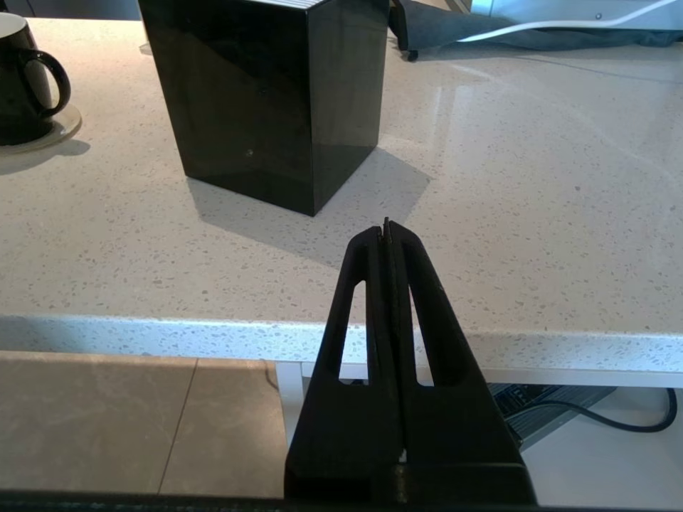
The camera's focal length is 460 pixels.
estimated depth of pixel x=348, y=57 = 30.6 cm
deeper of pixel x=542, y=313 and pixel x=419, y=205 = Pixel x=419, y=205
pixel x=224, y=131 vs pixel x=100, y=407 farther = Pixel x=100, y=407
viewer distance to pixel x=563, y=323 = 27.4 cm
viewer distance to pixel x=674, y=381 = 29.2 cm
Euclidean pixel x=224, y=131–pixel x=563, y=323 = 25.9 cm
